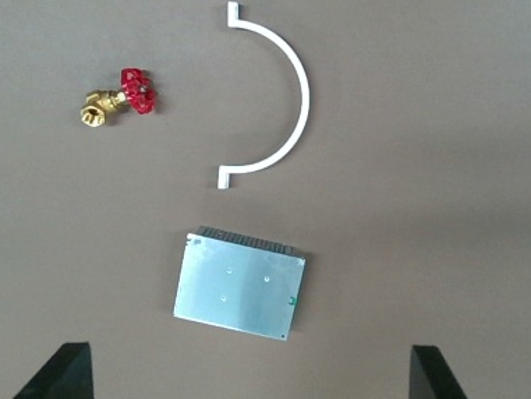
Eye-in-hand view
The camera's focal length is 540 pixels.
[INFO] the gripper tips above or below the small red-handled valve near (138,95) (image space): Below.
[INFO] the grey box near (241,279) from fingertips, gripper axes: 37 mm left, 94 mm down, 419 mm forward.
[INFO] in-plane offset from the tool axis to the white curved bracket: 53 mm left, 25 mm up.
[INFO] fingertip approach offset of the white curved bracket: 427 mm.
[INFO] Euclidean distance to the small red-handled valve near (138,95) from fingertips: 444 mm.
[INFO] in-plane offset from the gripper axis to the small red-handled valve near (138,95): 142 mm left, 105 mm up.
